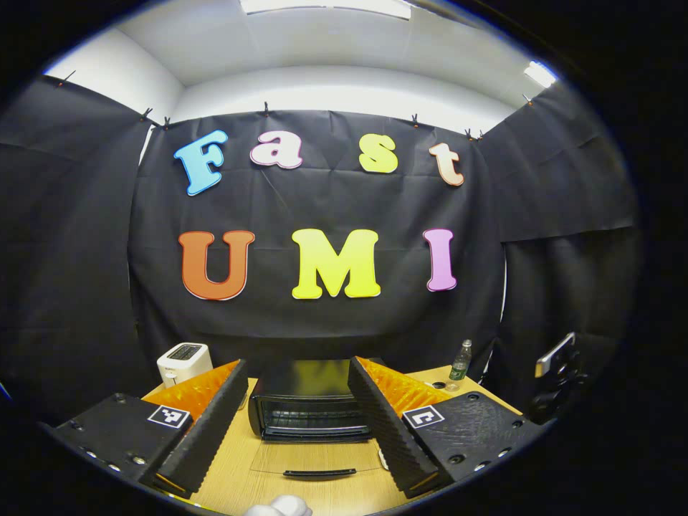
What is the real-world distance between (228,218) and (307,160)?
0.424m

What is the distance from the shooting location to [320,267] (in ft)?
2.686

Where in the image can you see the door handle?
[319, 473]

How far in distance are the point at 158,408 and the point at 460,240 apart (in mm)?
1067

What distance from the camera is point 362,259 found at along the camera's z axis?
2.801 ft

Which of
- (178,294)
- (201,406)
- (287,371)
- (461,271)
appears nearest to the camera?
(201,406)

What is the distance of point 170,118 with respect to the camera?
766 mm

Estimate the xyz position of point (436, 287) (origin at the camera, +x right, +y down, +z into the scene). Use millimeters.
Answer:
(389, 135, 888)

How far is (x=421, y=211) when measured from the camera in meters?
0.907

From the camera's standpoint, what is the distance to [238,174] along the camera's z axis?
80.4 cm

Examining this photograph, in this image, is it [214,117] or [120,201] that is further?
[214,117]

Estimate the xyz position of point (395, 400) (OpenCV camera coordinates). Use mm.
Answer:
(28, 76, 88)

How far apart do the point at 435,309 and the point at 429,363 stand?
284 millimetres

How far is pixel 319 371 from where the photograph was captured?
48.6 cm

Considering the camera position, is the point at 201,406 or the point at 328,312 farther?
the point at 328,312

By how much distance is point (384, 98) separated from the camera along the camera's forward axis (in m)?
1.016

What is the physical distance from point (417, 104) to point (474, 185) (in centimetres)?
68.3

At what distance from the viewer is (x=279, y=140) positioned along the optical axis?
2.810ft

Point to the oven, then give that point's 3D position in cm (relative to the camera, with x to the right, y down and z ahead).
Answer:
(309,416), at (-6.4, 45.0, 44.1)
